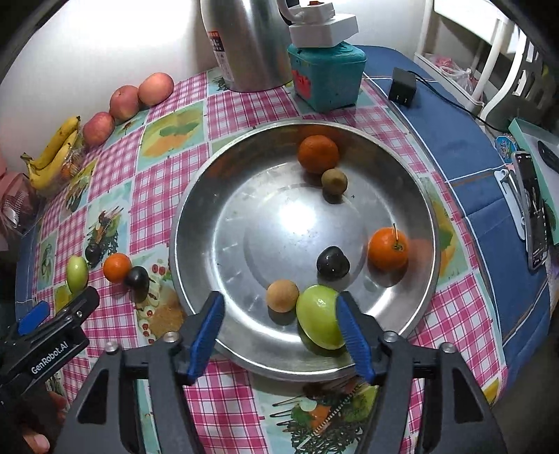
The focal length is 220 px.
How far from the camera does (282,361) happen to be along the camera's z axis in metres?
0.144

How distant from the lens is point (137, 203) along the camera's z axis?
0.770ft

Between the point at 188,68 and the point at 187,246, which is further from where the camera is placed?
the point at 188,68

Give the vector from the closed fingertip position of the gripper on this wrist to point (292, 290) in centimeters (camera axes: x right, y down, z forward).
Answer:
(1.0, 0.2, 3.3)

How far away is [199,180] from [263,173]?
67 millimetres

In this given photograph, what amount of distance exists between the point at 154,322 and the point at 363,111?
36.5cm

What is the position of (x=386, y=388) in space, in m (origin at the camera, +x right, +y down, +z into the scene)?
(0.032, 0.044, 0.047)

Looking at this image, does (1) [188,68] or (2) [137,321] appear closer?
(2) [137,321]

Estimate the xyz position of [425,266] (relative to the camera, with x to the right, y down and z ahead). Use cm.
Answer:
(12.2, 2.2, 14.7)

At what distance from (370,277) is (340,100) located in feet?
0.725

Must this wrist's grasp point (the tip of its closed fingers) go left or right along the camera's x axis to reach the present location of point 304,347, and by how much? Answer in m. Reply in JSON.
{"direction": "right", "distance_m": 0.020}

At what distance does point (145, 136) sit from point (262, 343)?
13.93 inches

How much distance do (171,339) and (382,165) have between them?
8.46 inches

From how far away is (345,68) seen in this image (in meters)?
0.178

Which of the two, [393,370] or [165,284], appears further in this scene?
[165,284]

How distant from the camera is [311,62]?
17.1 cm

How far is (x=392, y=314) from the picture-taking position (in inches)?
5.86

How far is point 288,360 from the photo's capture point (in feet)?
0.475

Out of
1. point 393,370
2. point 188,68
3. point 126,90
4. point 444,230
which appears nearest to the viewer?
point 393,370

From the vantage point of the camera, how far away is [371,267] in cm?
17.7

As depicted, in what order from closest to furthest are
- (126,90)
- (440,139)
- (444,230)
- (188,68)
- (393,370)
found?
1. (393,370)
2. (444,230)
3. (440,139)
4. (126,90)
5. (188,68)

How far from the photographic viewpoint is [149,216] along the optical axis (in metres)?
0.226

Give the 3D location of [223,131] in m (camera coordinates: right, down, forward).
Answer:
(-0.073, -0.144, 0.251)

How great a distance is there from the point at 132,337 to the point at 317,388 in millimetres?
201

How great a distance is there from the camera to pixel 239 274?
19.1 centimetres

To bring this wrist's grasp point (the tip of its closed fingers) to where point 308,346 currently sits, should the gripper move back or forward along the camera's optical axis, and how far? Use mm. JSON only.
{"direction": "forward", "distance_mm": 30}

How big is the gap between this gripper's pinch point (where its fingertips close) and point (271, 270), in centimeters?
6.1
